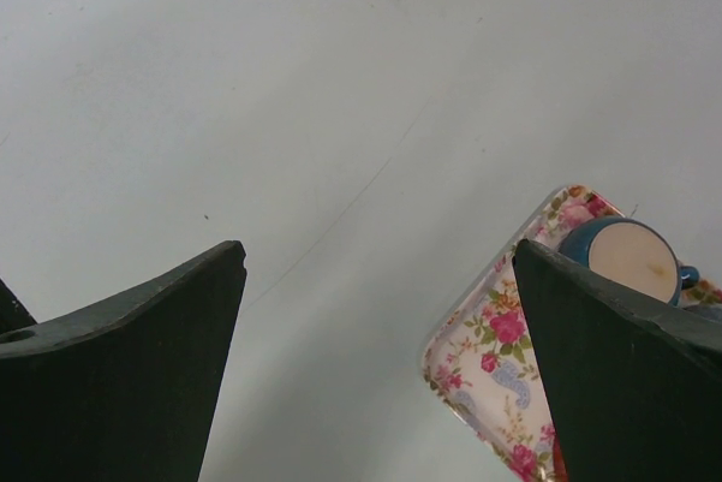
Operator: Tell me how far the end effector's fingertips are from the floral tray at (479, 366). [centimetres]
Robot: approx 23.6 cm
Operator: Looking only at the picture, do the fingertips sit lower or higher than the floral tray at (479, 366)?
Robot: In the picture, the fingertips appear higher than the floral tray at (479, 366).
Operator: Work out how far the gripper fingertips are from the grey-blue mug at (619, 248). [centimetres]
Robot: It's 23.8 cm.
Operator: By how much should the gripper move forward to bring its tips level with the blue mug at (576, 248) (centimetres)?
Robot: Still 9.8 cm.
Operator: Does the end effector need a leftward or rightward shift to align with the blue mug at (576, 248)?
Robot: The answer is right.
